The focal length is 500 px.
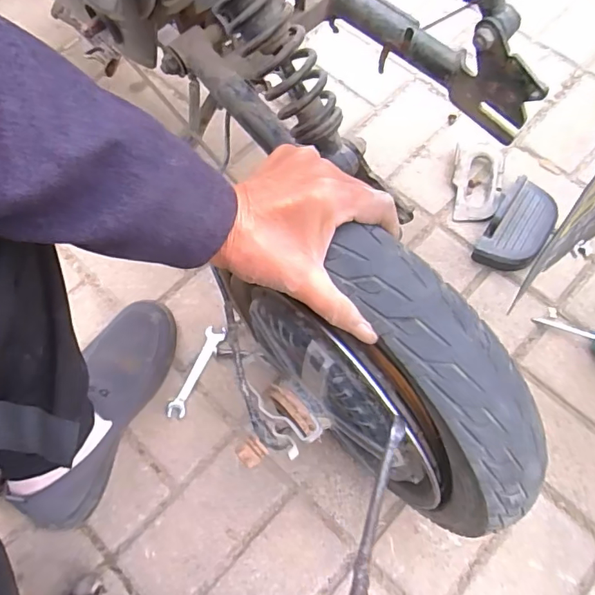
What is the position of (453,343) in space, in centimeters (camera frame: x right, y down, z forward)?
(9.3, 2.7, 29.7)

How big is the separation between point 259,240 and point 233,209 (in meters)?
0.03

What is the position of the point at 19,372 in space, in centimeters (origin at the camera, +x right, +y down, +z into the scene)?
(-22.6, 6.1, 40.7)

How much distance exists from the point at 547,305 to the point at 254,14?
1.802 ft

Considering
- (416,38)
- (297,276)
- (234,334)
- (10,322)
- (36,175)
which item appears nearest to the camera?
(36,175)

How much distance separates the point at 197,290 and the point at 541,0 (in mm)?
864

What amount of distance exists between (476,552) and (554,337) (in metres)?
0.29

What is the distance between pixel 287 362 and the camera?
17.71 inches

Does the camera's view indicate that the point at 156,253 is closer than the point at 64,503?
Yes

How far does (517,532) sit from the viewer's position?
22.21 inches

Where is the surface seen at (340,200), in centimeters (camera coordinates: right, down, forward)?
(2.6, -5.9, 30.3)

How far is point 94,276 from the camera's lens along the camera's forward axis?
72.2cm

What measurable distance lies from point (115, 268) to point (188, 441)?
11.00 inches

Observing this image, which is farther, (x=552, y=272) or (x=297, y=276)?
(x=552, y=272)

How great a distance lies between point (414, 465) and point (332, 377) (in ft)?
0.35

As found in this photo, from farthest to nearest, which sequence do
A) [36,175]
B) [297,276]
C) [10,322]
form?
[10,322] → [297,276] → [36,175]

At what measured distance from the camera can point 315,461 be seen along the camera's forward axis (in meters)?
0.61

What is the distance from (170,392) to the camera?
64.4 cm

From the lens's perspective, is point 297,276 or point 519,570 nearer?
point 297,276

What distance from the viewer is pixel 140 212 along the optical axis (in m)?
0.28

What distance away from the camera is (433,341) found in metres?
0.30

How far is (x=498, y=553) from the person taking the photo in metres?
0.56

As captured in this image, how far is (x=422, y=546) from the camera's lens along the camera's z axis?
0.57m
